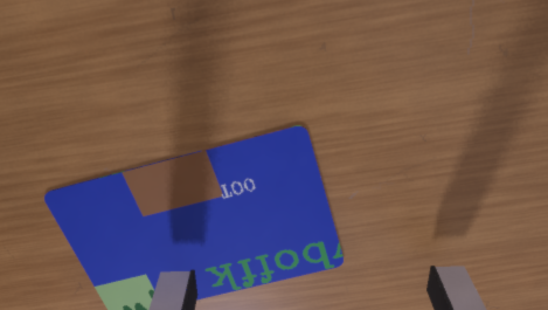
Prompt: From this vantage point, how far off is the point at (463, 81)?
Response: Approximately 138 millimetres.

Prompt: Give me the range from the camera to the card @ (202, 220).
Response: Approximately 158 millimetres.

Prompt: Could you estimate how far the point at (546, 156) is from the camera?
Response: Approximately 148 millimetres.

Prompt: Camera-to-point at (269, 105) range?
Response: Approximately 142 millimetres.

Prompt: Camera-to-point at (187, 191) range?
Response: Approximately 153 millimetres.

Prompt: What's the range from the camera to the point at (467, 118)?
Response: Approximately 143 millimetres.

